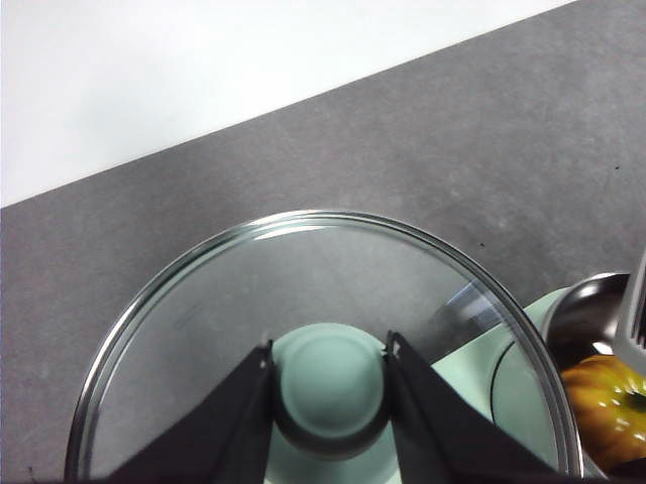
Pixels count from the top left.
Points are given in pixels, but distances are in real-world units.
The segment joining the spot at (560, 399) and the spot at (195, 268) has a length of 12.9 cm.
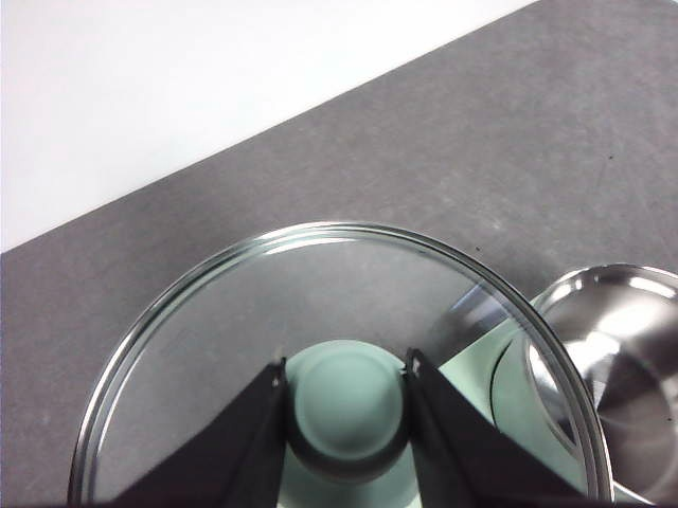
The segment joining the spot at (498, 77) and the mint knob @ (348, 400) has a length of 66.1 cm.
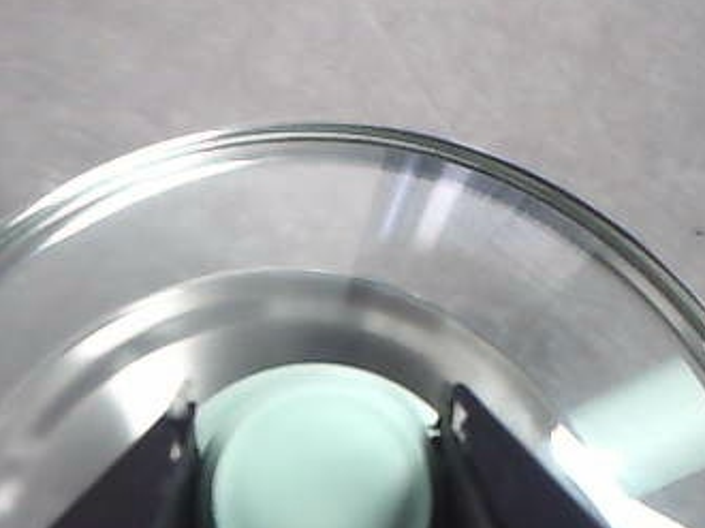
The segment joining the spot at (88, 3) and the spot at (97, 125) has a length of 7.4 cm.
